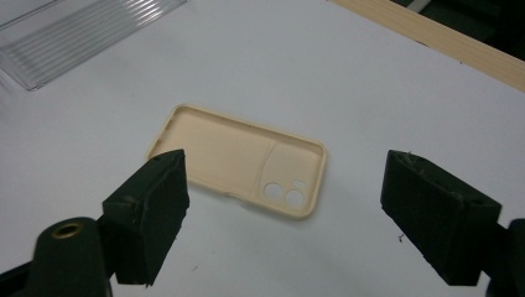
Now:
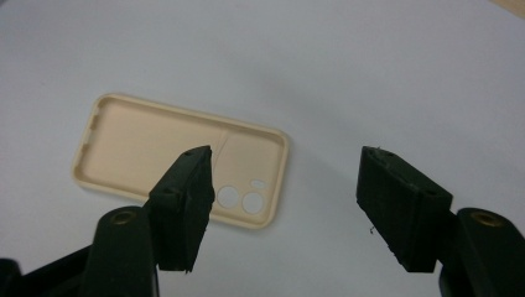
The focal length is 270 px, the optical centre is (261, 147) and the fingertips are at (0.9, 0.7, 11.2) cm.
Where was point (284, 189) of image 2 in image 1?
[322, 189]
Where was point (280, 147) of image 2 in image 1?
[319, 156]
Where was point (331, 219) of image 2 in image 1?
[364, 219]
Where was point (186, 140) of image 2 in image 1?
[240, 144]
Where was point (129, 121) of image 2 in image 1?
[196, 126]
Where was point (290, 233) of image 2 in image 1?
[327, 227]
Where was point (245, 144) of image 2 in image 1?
[290, 151]
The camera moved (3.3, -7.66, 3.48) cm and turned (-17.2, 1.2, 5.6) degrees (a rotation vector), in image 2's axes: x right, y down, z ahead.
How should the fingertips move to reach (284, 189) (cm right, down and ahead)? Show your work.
Match in image 1: (322, 189)
Lens distortion: small
Corrected for the turn = (322, 189) rotated by (17.2, -1.2, -5.6) degrees = (316, 102)
Shift in y = 102 - 189 = -87 px
Pixels from centre = 102 - 147 = -45 px
Depth = (focal length * move down - pixels from centre * move ahead) / shift = (270 * (-7.66) - (-45) * 3.48) / (-87) = (-2068.2 - (-156.6)) / (-87) = -1911.6 / (-87) = 22.0 cm
Right of the camera = (x - centre x) * depth / focal length = (284 - 261) * 22.0 / 270 = 1.9 cm
Down from the camera = (y - centre y) * depth / focal length = (189 - 147) * 22.0 / 270 = 3.4 cm
Offset = (right, down, depth) - fingertips = (1.9, 3.4, 22.0) - (0.9, 0.7, 11.2) = (1.0, 2.7, 10.8) cm
Would the fingertips close on that exact spot? no
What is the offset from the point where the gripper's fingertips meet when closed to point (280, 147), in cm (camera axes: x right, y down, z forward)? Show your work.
Match in image 1: (319, 156)
Lens distortion: small
Corrected for the turn = (319, 156) rotated by (17.2, -1.2, -5.6) degrees = (312, 68)
Shift in y = 68 - 147 = -79 px
Pixels from centre = 68 - 147 = -79 px
Depth = (focal length * move down - pixels from centre * move ahead) / shift = (270 * (-7.66) - (-79) * 3.48) / (-79) = (-2068.2 - (-274.92)) / (-79) = -1793.28 / (-79) = 22.7 cm
Right of the camera = (x - centre x) * depth / focal length = (280 - 261) * 22.7 / 270 = 1.6 cm
Down from the camera = (y - centre y) * depth / focal length = (147 - 147) * 22.7 / 270 = 0.0 cm
Offset = (right, down, depth) - fingertips = (1.6, 0.0, 22.7) - (0.9, 0.7, 11.2) = (0.7, -0.7, 11.5) cm
Would the fingertips close on that exact spot? no
